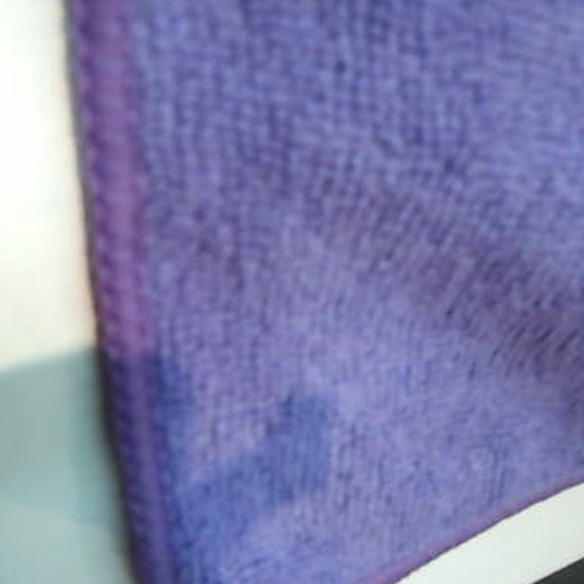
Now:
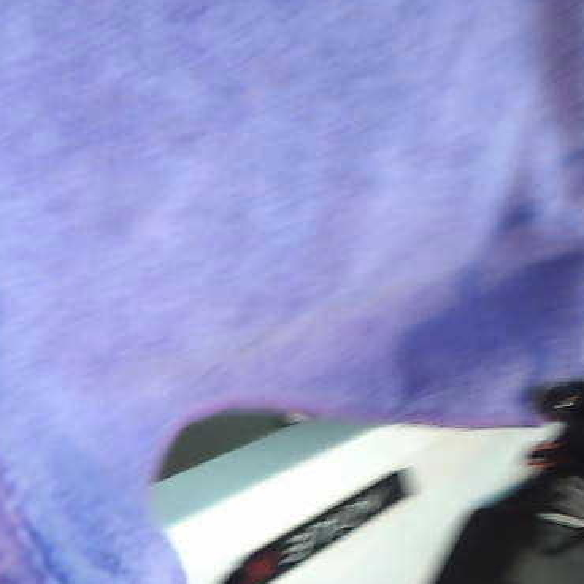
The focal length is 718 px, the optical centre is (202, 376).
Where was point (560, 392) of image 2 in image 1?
out of view
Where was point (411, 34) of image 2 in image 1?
out of view
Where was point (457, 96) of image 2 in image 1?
out of view
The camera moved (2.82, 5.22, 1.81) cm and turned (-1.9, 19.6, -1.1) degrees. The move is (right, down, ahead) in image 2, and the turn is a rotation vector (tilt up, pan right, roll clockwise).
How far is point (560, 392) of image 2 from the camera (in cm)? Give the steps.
Same point in image 1: out of view, so can't triangulate
Depth ≈ 24.2 cm
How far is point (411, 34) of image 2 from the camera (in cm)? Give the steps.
Same point in image 1: out of view, so can't triangulate
Depth ≈ 19.0 cm
